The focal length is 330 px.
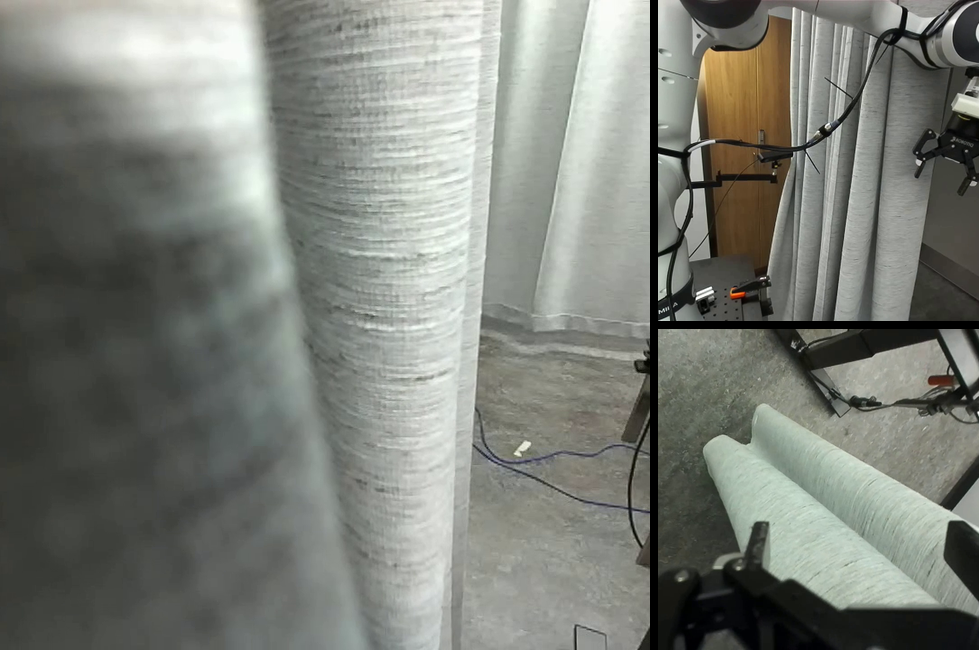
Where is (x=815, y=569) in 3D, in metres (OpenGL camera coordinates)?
(-0.003, -0.078, -0.320)

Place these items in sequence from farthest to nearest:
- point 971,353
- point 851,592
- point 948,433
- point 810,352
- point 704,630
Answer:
point 948,433
point 810,352
point 971,353
point 851,592
point 704,630

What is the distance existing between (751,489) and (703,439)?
89.4 centimetres

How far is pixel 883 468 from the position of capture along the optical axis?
1699mm

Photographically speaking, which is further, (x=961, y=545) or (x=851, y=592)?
(x=851, y=592)

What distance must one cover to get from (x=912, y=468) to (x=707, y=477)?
103.9cm

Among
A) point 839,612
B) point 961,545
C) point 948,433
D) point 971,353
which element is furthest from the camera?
point 948,433

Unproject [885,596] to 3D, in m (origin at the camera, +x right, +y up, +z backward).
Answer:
(0.055, -0.088, -0.276)

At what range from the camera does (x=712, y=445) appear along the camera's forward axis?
117.6 centimetres

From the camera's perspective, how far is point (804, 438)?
72.8cm

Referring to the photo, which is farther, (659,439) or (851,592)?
(659,439)

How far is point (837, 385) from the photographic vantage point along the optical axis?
1487 mm

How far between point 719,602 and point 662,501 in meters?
1.391

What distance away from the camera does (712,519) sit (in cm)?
144.9

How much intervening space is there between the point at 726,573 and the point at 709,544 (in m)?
1.462

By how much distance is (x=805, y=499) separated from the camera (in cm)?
48.8

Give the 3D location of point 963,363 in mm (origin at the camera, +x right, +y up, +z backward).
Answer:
(241, 210, -567)

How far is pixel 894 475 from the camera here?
1.736 metres

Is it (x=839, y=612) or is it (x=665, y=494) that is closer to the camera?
(x=839, y=612)

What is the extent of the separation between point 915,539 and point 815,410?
1.209 metres

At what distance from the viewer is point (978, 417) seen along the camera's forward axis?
0.613 m

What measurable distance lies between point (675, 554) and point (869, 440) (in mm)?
1056

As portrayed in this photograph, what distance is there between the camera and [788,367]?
139.0 cm
